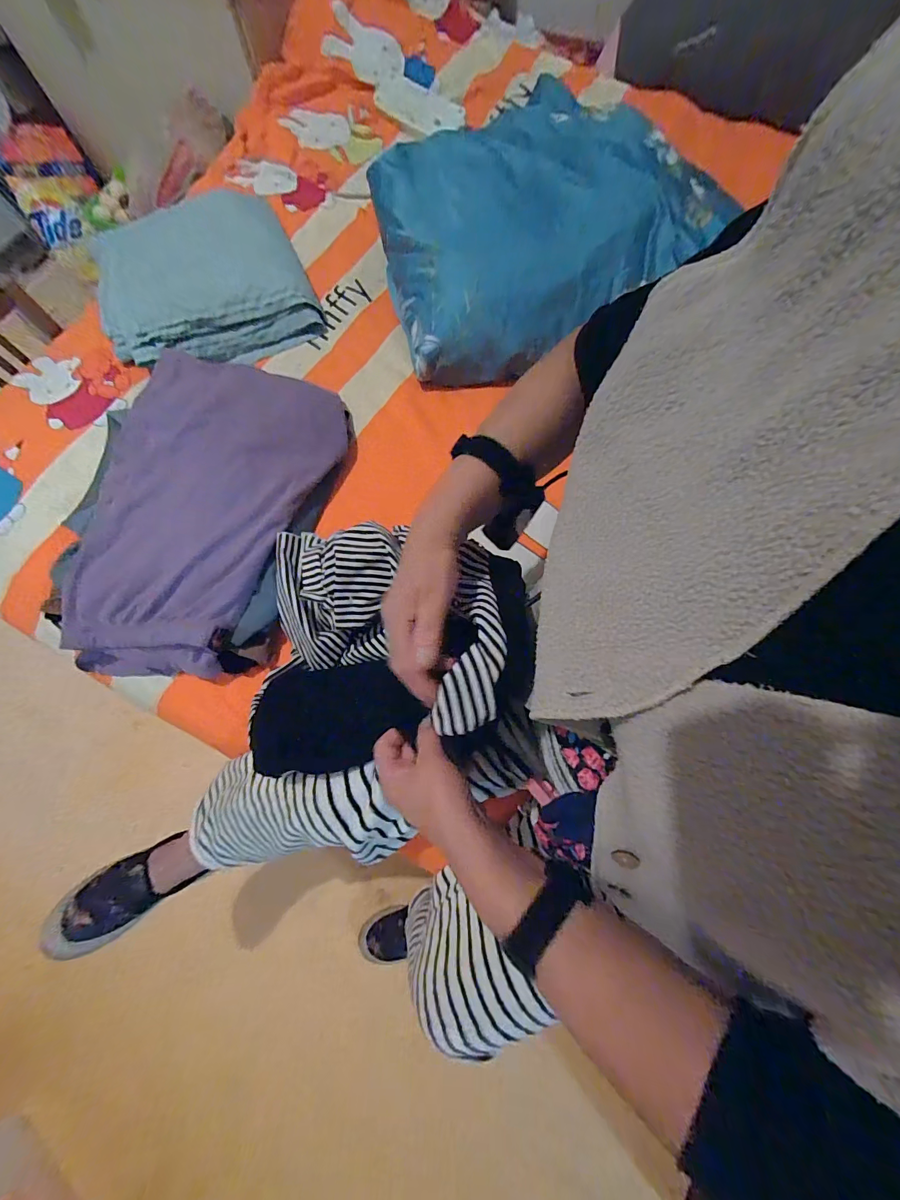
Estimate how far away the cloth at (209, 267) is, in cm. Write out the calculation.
Opposite edges: (102, 326), (296, 252)
Actual size ≈ 34.7 cm
Size in pixels = √((296 - 102)² + (326 - 252)²) = 208 px
Focal length ≈ 410 px
Distance from the camera = focal length × actual size / size in pixels = 410 × 34.7 / 208 = 68.4 cm
